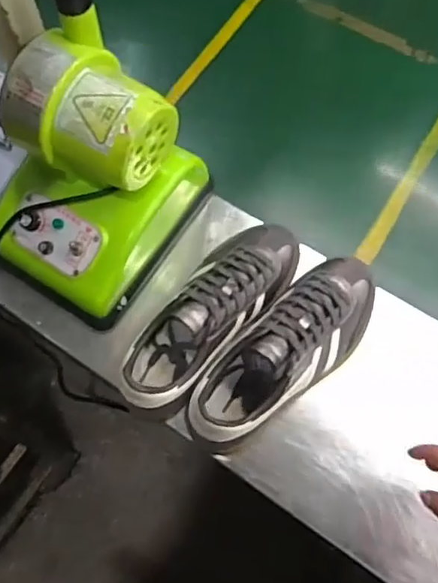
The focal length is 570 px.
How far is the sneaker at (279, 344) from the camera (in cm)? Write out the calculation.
Edges: (192, 439), (369, 269)
Real size parallel to the image plane ≈ 25.6 cm
Apparent size = sqrt((369 - 192)^2 + (439 - 269)^2) = 245 px
Depth = focal length * real size / apparent size = 570 * 25.6 / 245 = 59.6 cm
